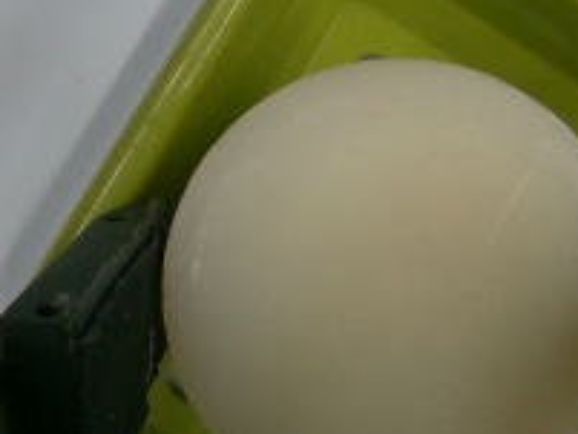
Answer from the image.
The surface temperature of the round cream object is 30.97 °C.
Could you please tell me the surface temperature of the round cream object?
30.97 °C

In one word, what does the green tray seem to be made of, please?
Plastic

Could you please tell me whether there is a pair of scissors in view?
No, there isn't.

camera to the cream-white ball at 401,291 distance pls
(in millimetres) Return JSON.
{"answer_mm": 74}

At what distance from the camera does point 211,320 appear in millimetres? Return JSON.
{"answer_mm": 80}

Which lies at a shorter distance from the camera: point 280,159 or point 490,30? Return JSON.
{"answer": "point 280,159"}

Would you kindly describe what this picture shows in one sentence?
A large, smooth cream-coloured round object sits in a yellow-green tray, with a dark gripper finger beside it on the left and a pale surface in the upper-left corner.

